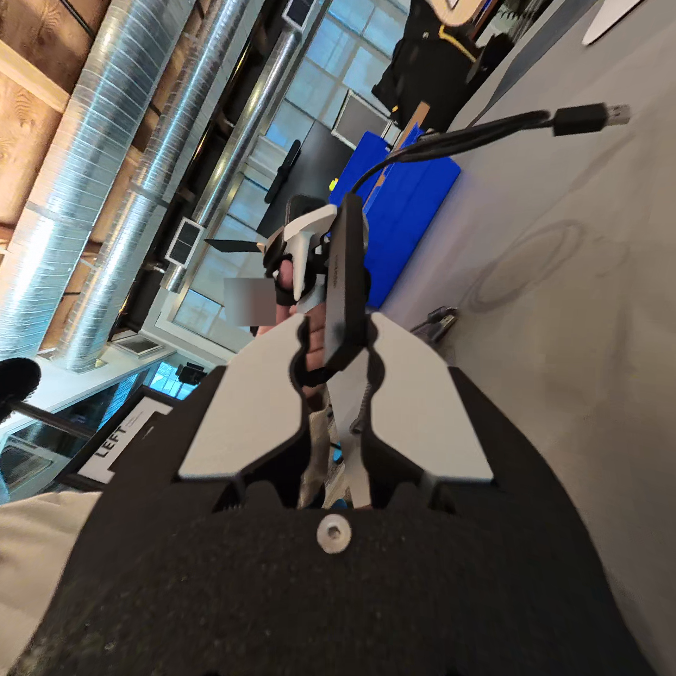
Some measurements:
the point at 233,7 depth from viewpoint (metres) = 2.74
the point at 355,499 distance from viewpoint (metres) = 0.25
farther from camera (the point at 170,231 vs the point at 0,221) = point at 170,231
